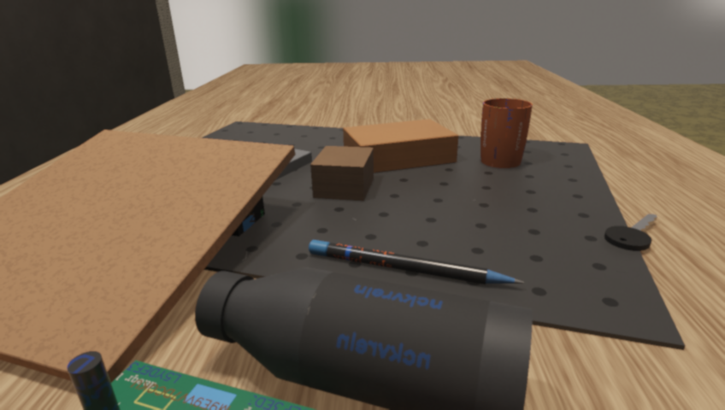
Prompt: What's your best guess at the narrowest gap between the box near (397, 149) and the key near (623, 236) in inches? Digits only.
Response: 6

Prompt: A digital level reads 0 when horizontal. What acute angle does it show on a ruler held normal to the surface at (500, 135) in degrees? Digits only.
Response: 2

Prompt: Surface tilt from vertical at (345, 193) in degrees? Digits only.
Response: 0

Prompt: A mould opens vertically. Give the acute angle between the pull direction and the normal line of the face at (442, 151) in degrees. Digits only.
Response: 90

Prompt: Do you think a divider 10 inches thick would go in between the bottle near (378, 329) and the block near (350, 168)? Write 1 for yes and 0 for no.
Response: 0

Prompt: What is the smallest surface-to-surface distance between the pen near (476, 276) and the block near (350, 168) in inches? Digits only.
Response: 3

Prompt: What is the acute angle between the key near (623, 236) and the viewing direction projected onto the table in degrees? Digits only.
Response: 59

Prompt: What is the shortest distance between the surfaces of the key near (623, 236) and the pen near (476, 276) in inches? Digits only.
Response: 3

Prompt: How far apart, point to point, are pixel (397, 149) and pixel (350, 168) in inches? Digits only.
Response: 3

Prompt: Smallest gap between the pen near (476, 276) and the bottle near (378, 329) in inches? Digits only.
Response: 2

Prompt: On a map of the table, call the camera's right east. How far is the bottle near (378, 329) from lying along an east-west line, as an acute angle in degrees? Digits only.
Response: 20

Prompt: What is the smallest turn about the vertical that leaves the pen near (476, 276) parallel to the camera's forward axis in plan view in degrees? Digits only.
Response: 70

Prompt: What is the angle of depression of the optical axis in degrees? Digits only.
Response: 25

